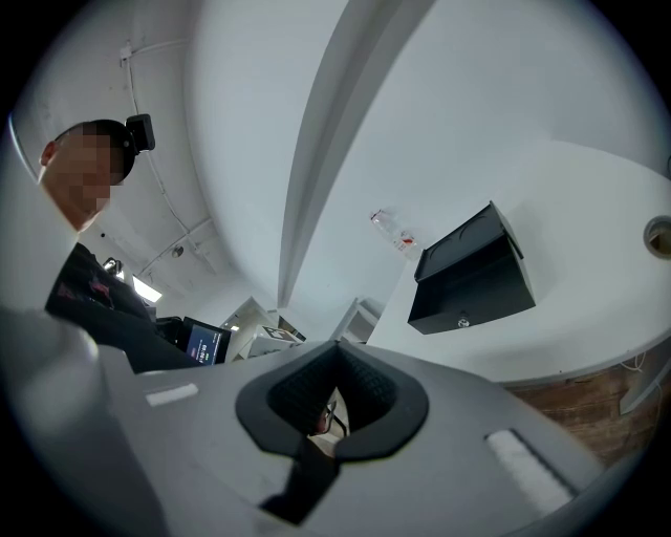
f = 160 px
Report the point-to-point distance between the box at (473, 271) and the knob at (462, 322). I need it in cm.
About 13.8 centimeters.

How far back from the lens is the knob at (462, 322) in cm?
About 21.9 centimeters.

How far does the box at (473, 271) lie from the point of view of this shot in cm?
About 28.6 centimeters.

